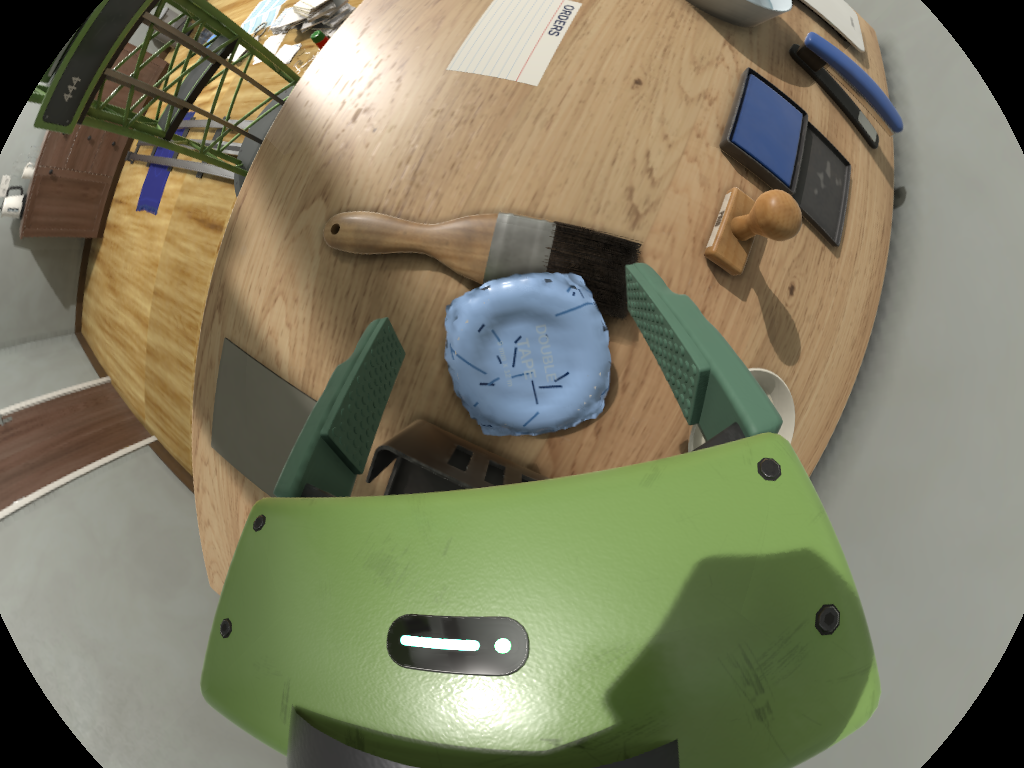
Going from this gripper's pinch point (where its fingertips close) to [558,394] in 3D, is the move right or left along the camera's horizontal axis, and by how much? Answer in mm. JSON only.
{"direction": "right", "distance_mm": 33}

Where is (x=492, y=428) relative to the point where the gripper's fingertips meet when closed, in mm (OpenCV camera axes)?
(-11, 62, 90)

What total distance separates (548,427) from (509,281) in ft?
0.330

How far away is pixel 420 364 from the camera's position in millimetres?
233

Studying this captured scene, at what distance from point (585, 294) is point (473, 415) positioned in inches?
4.29

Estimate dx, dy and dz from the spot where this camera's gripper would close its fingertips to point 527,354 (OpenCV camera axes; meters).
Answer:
(0.012, 0.013, 0.069)

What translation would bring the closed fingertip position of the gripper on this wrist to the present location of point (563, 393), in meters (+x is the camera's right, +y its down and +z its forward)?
(0.036, 0.038, 0.076)

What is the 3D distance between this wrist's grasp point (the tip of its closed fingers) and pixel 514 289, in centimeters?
5.5

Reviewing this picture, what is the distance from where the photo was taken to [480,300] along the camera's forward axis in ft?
0.650

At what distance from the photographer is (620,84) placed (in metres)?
0.179

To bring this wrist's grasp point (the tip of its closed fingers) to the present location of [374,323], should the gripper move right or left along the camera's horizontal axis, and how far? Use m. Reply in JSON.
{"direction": "left", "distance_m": 0.059}

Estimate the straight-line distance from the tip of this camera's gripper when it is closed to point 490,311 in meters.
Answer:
0.058

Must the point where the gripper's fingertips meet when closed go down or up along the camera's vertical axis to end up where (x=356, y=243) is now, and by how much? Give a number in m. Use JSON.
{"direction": "up", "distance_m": 0.066}

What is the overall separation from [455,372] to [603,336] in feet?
0.318

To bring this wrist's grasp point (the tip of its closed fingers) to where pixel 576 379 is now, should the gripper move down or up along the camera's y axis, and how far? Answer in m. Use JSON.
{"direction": "down", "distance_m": 0.029}

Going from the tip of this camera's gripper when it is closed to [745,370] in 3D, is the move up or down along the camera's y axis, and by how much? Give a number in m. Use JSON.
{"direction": "down", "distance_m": 0.028}

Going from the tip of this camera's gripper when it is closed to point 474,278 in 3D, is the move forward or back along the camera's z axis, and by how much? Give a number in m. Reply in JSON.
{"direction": "forward", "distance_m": 0.064}

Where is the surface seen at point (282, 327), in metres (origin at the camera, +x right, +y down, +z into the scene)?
(-0.190, -0.047, 0.233)

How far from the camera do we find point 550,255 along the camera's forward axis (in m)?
0.198

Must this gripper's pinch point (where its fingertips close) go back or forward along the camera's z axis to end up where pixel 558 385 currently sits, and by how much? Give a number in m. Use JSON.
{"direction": "forward", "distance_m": 0.076}
